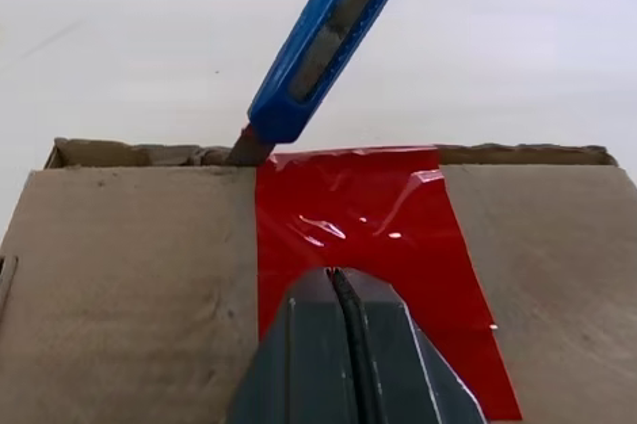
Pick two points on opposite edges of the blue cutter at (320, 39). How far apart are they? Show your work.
Physical size ≈ 1.3 cm
Opposite edges: (295, 23), (349, 58)
Size in pixels = sqrt((349 - 295)^2 + (58 - 23)^2) = 64 px
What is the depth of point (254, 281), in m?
0.107
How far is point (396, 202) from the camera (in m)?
0.122
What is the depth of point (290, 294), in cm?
8.1
